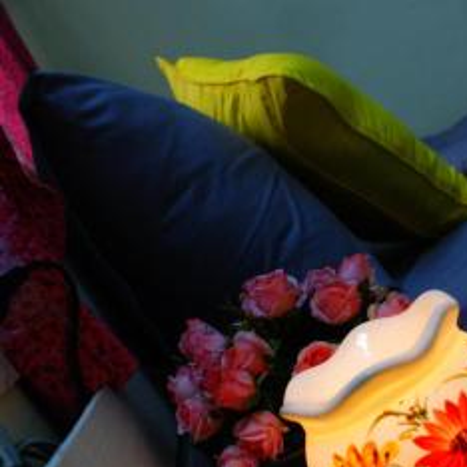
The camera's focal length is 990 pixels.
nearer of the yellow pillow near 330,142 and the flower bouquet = The flower bouquet.
